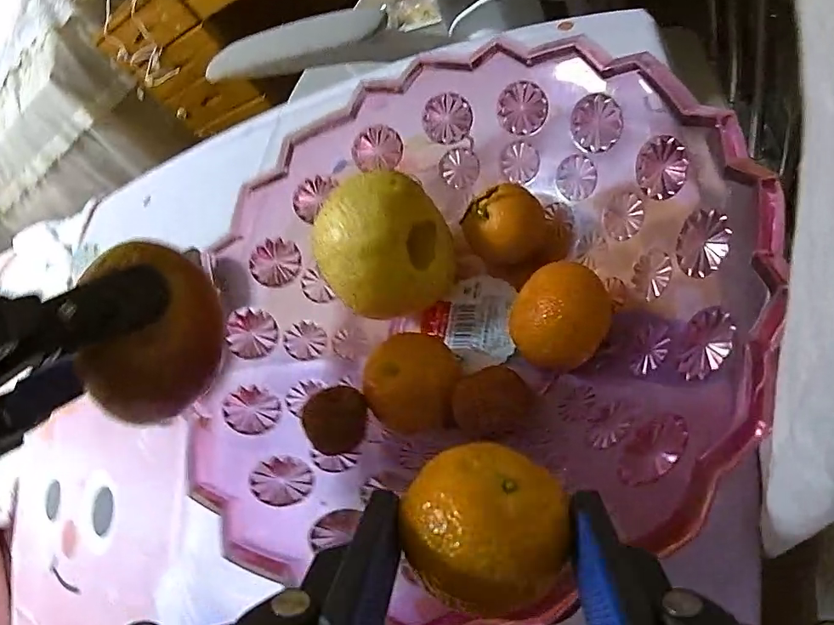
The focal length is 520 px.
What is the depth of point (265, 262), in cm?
26.2
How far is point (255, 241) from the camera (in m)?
0.260
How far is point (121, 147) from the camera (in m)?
1.231
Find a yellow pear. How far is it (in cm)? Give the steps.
Position in the image: (380, 247)
Endpoints: (326, 282), (437, 209)
Apparent span = √((437 − 326)² + (282 − 209)²) = 133 px
Real span ≈ 5.9 cm
Depth = focal length × real span ÷ apparent span = 520 × 5.9 ÷ 133 = 23.1 cm
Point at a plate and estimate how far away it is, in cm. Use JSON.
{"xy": [728, 327], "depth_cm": 16.7}
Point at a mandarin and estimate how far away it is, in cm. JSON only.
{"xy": [486, 528], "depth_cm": 10.7}
